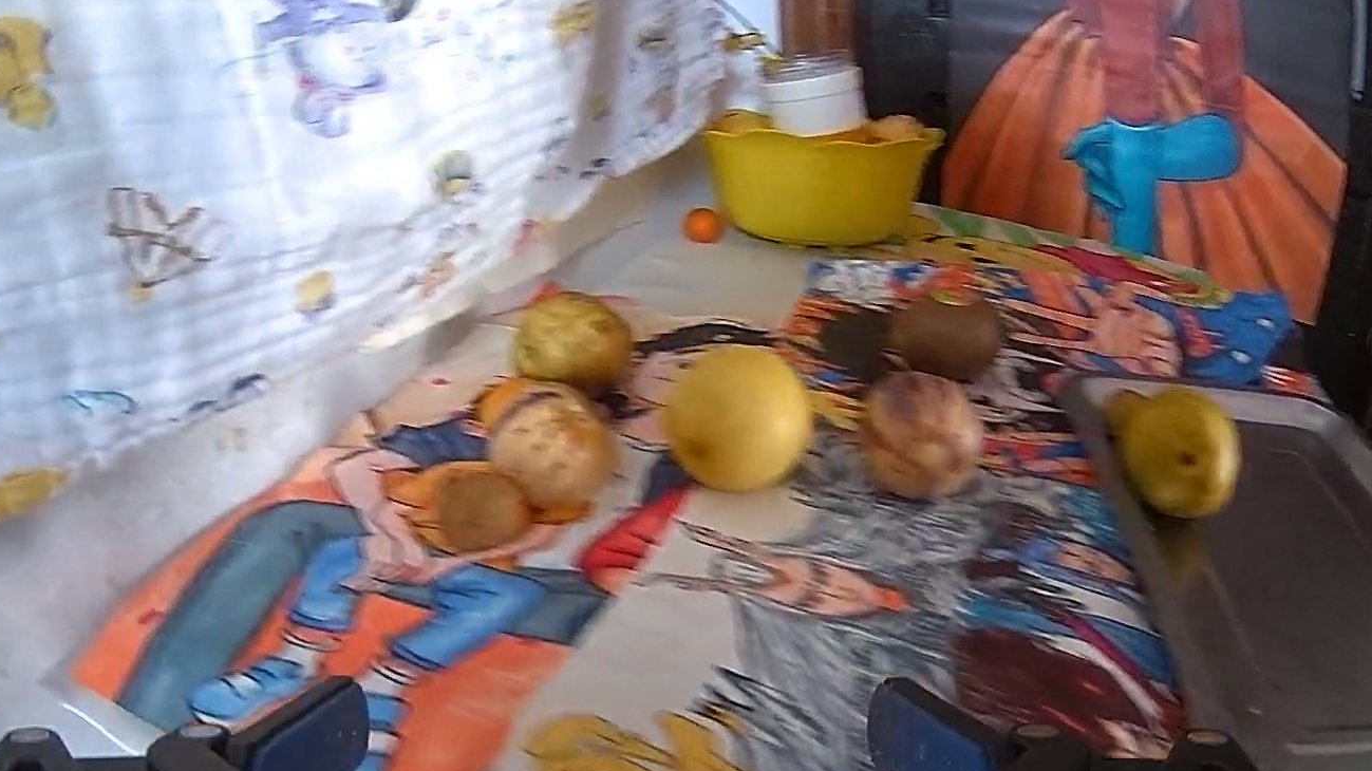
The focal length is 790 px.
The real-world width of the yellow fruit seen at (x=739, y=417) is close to 6.0cm.
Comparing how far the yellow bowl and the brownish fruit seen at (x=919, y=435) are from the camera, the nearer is the brownish fruit.
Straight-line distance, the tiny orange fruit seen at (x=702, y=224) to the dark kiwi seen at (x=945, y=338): 31.5cm.
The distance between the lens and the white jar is 55.2cm.
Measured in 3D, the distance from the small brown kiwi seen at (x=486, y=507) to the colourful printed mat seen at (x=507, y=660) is 7.3cm.
